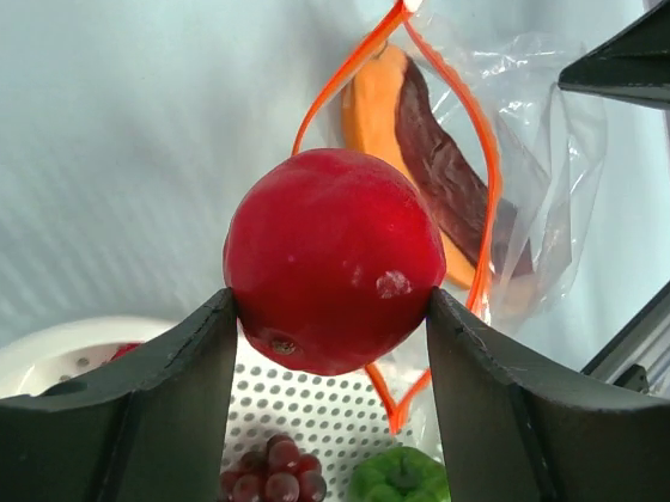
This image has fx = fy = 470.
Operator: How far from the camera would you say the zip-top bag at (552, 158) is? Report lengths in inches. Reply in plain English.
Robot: The camera is 16.4 in from the zip-top bag at (552, 158).
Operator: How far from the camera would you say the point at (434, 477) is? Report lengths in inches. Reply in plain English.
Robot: The camera is 12.8 in from the point at (434, 477).
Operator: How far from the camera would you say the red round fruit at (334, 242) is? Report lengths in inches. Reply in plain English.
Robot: The camera is 4.8 in from the red round fruit at (334, 242).
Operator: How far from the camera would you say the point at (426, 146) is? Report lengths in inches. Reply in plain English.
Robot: The camera is 12.7 in from the point at (426, 146).
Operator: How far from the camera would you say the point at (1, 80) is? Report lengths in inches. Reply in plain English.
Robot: The camera is 8.4 in from the point at (1, 80).
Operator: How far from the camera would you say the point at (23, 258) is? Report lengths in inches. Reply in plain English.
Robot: The camera is 8.9 in from the point at (23, 258).
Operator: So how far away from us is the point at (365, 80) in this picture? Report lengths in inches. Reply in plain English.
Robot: Estimated at 11.7 in.
